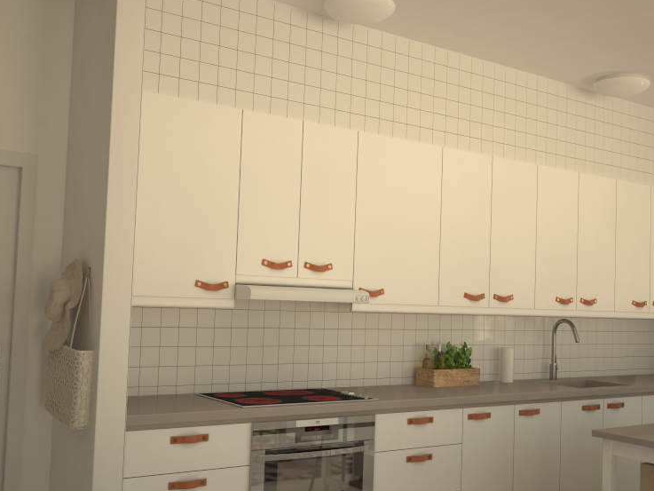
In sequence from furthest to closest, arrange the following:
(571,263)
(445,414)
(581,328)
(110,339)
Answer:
(581,328) → (571,263) → (445,414) → (110,339)

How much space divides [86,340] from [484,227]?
8.04 ft

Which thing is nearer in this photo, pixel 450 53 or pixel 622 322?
pixel 450 53

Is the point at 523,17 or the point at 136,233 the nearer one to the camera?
the point at 136,233

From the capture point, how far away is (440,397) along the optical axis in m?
4.12

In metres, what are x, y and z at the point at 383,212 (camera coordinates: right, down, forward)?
(0.31, -0.18, 4.26)

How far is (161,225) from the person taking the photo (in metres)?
3.56

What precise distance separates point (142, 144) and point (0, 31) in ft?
2.61

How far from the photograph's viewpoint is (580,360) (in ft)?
18.5

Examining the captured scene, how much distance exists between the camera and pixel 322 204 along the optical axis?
4.05 m

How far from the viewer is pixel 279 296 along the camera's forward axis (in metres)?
3.71

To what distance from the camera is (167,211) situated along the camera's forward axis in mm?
3581

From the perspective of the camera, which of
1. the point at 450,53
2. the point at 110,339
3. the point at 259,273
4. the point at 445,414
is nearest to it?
the point at 110,339

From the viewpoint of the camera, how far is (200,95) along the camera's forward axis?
3.70m

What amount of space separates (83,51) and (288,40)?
100 centimetres

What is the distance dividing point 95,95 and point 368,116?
149cm

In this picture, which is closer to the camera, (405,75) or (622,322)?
(405,75)

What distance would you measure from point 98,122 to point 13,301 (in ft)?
2.97

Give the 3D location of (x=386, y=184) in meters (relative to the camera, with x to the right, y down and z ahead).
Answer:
(0.32, -0.33, 4.28)

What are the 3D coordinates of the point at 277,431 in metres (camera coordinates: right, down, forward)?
(-0.23, 0.85, 3.58)

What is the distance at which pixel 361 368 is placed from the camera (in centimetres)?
455

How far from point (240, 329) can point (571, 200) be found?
2407mm

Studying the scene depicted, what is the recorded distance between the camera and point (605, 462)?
357cm
